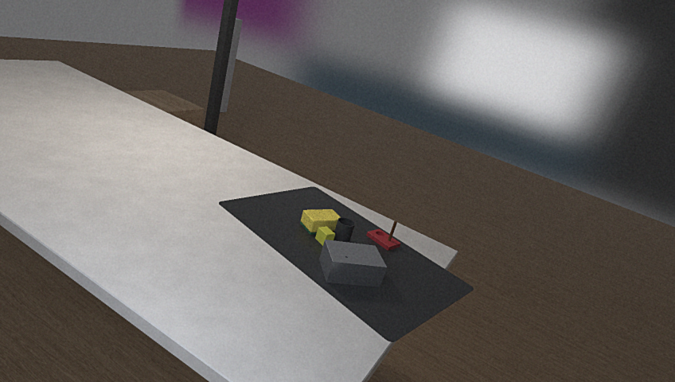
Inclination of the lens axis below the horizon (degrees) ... 22 degrees
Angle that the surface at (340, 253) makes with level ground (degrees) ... 0 degrees
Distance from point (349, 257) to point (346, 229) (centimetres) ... 14.1 cm
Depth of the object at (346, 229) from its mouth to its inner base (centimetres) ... 4.5 cm
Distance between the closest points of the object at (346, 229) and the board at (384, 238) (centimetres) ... 6.5 cm
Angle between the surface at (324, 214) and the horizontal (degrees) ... 0 degrees
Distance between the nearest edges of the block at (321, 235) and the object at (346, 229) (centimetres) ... 1.9 cm
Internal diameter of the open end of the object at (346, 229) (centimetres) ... 3.9 cm
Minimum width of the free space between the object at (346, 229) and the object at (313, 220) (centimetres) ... 0.7 cm
